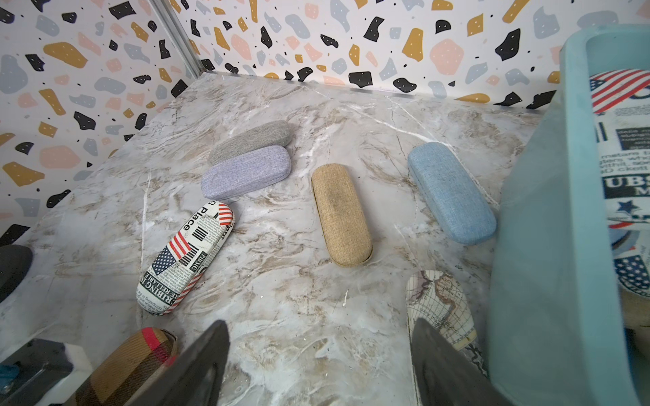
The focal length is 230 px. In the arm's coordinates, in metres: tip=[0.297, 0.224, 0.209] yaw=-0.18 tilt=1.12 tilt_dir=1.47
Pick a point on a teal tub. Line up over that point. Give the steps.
Teal tub: pixel (535, 264)
Going straight down, the gripper lands at: (350, 366)
Offset right in the image: about 0.147 m
Offset up in the image: about 0.051 m
Image right, in the arm's axes = (cos(yaw), sin(yaw)) = (cos(-0.18), sin(-0.18)) = (0.984, -0.179)
Image up, in the arm's axes = (-sin(yaw), cos(yaw)) = (0.179, 0.984)
Move = offset right * image right + offset up * image up = 0.147 * (0.984, -0.179) + 0.051 * (0.179, 0.984) = (0.154, 0.024) m
Goal = tip + move = (0.297, 0.224) + (0.154, 0.024) = (0.451, 0.248) m
Distance to move = sqrt(0.154^2 + 0.024^2) = 0.156 m
Lined up to begin with (within 0.02 m)? 0.156 >= 0.02, so no
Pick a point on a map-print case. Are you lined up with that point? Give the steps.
Map-print case: pixel (439, 305)
Going straight down, the gripper lands at: (350, 366)
Offset right in the image: about 0.096 m
Offset up in the image: about 0.045 m
Image right, in the arm's axes = (cos(yaw), sin(yaw)) = (cos(-0.18), sin(-0.18)) = (0.984, -0.179)
Image up, in the arm's axes = (-sin(yaw), cos(yaw)) = (0.179, 0.984)
Move = offset right * image right + offset up * image up = 0.096 * (0.984, -0.179) + 0.045 * (0.179, 0.984) = (0.103, 0.027) m
Goal = tip + move = (0.297, 0.224) + (0.103, 0.027) = (0.400, 0.251) m
Distance to move = sqrt(0.103^2 + 0.027^2) = 0.106 m
Lined up (within 0.02 m)? 0.106 >= 0.02, so no
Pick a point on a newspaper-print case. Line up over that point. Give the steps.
Newspaper-print case: pixel (186, 256)
Going straight down, the gripper lands at: (350, 366)
Offset right in the image: about -0.217 m
Offset up in the image: about 0.117 m
Image right, in the arm's axes = (cos(yaw), sin(yaw)) = (cos(-0.18), sin(-0.18)) = (0.984, -0.179)
Image up, in the arm's axes = (-sin(yaw), cos(yaw)) = (0.179, 0.984)
Move = offset right * image right + offset up * image up = -0.217 * (0.984, -0.179) + 0.117 * (0.179, 0.984) = (-0.193, 0.154) m
Goal = tip + move = (0.297, 0.224) + (-0.193, 0.154) = (0.104, 0.378) m
Distance to move = sqrt((-0.193)^2 + 0.154^2) = 0.247 m
Lined up to begin with (within 0.02 m)? 0.247 >= 0.02, so no
